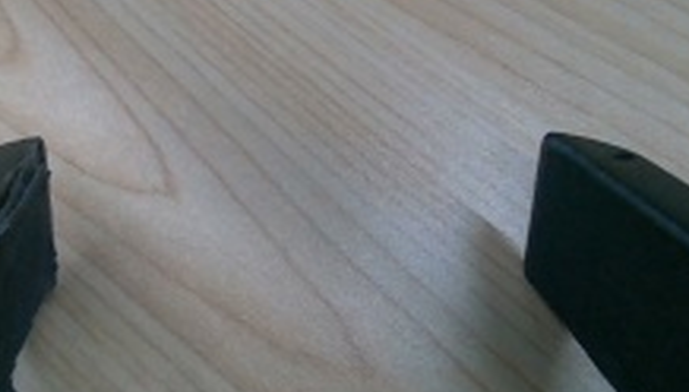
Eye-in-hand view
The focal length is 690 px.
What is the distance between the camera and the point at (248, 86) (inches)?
approx. 4.7 inches
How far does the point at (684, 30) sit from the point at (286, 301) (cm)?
approx. 9.2 centimetres
